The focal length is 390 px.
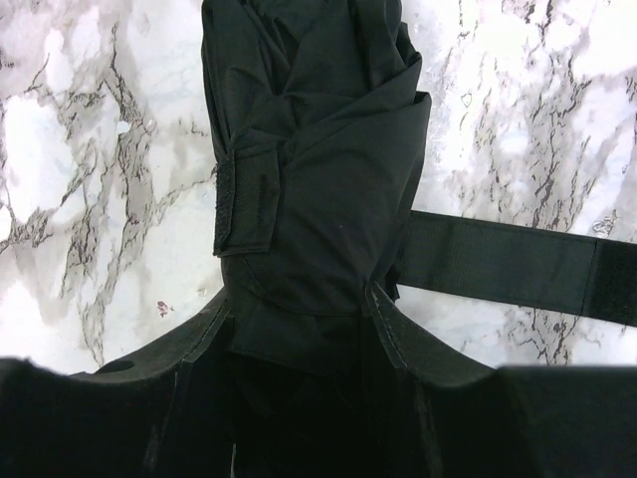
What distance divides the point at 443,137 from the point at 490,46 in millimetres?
37

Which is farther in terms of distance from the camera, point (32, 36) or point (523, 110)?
point (32, 36)

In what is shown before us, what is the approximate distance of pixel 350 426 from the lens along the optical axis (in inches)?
4.37

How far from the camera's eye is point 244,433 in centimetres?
11.0

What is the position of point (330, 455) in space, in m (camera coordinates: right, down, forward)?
(0.003, 0.061, 0.111)

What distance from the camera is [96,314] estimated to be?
184 millimetres

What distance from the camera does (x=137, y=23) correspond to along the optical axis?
16.8 centimetres

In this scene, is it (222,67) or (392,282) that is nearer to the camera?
(222,67)

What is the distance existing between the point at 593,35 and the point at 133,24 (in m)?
0.183

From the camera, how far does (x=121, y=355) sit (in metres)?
0.183

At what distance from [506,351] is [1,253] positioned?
0.236 metres

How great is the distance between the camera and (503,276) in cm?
15.2

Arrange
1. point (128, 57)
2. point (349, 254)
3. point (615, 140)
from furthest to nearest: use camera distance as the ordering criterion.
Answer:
1. point (128, 57)
2. point (615, 140)
3. point (349, 254)

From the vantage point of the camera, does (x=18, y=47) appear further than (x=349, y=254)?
Yes

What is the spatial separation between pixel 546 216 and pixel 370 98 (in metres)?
0.087

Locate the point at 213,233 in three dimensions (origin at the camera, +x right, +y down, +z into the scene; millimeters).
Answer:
(-47, -3, 170)

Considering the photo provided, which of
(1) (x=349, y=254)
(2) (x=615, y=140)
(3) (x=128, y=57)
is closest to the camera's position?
(1) (x=349, y=254)

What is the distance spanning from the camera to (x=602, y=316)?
0.147 m

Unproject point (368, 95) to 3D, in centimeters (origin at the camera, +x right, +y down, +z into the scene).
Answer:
(1.3, -4.0, 10.8)

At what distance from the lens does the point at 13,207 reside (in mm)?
186

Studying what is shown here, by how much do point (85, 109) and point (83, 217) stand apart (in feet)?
0.162

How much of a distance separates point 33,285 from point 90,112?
8.8 centimetres

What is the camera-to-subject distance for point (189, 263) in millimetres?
173
